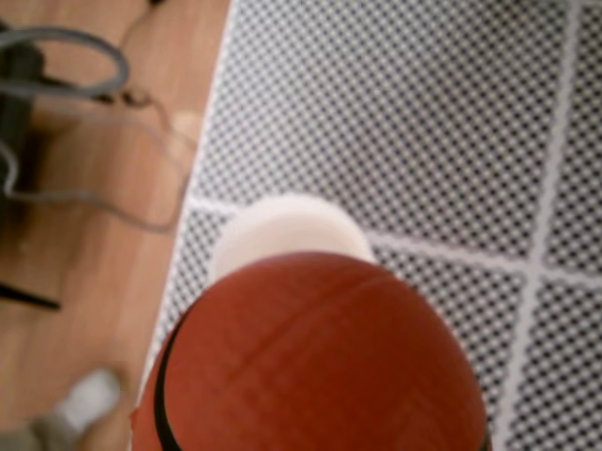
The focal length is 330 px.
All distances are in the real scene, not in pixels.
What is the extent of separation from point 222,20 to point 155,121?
0.321 metres

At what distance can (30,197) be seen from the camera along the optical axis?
3.034 feet

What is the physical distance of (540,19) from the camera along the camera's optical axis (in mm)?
247

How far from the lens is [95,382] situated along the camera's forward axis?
778 mm

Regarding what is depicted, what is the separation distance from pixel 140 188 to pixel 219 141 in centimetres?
68.0

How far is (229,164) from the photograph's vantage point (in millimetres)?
284

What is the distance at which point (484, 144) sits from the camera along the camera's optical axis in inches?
9.78

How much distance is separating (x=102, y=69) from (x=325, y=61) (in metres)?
0.933

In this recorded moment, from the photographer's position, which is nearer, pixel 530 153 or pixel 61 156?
pixel 530 153

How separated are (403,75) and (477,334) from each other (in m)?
0.208

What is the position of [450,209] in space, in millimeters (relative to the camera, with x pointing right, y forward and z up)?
(115, 250, 16)

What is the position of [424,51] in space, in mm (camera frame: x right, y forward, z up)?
(101, 263, 144)

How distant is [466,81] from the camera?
255 millimetres

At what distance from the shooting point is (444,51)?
10.25 inches

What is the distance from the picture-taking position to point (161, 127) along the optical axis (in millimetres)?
870

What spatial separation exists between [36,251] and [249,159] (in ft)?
3.097

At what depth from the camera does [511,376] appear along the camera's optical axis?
9.26 inches

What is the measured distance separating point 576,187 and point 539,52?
0.107 meters

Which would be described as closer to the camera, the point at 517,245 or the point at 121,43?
the point at 517,245

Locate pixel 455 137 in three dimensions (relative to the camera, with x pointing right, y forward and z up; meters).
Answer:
(0.120, 0.252, 0.071)

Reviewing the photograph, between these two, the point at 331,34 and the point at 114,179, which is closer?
the point at 331,34
